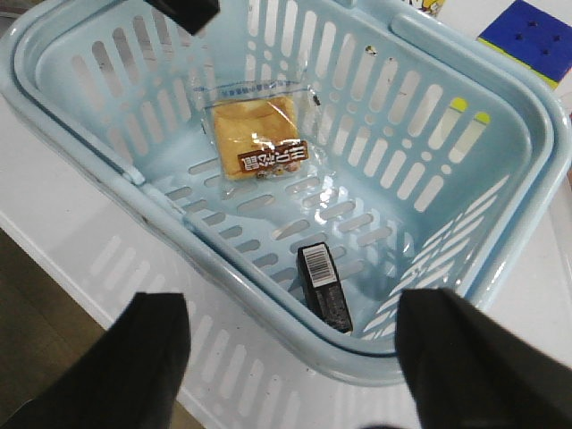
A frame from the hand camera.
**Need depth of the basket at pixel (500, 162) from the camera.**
The camera is 30.6 cm from the basket at pixel (500, 162).

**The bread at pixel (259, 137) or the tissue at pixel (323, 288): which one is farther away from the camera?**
The bread is farther.

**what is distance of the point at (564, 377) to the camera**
7.3 cm from the camera.

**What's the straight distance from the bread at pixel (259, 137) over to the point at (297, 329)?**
The distance is about 22.7 cm.

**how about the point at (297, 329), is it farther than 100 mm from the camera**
Yes

